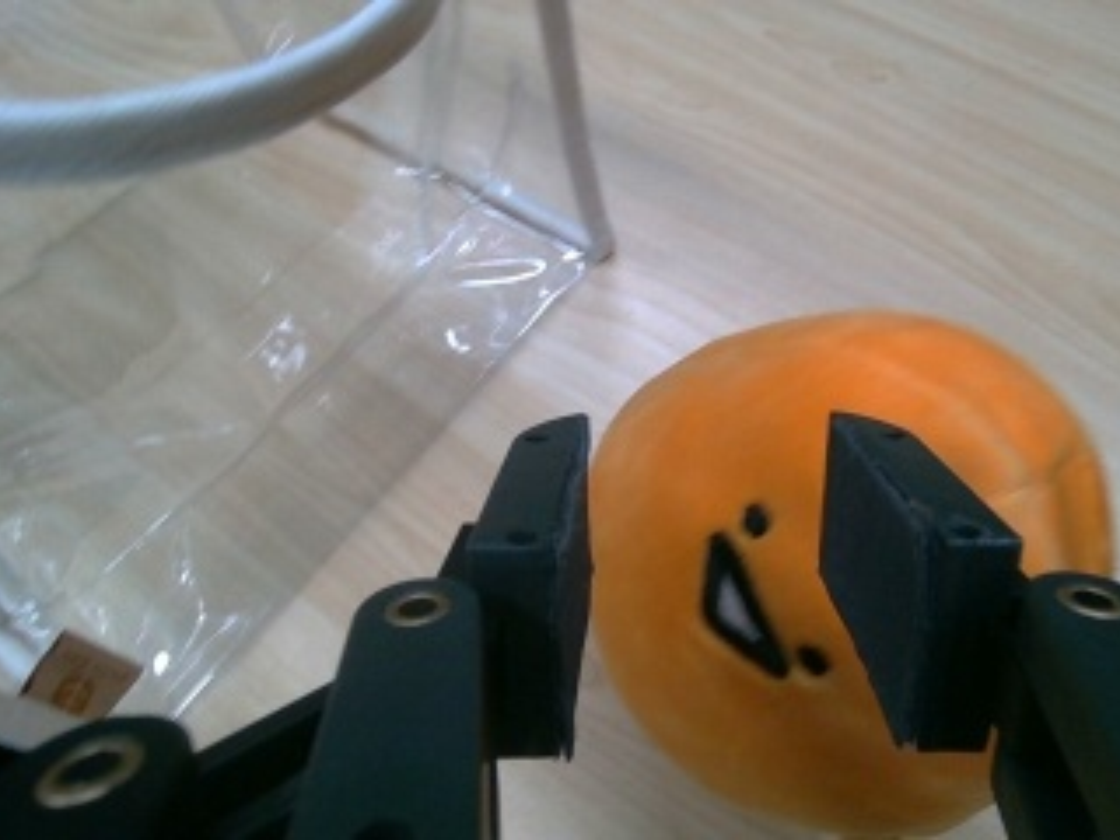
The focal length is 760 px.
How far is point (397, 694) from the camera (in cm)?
5.8
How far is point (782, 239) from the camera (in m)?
0.319
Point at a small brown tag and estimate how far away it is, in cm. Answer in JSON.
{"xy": [85, 677], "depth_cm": 20.7}
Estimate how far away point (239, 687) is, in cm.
24.5
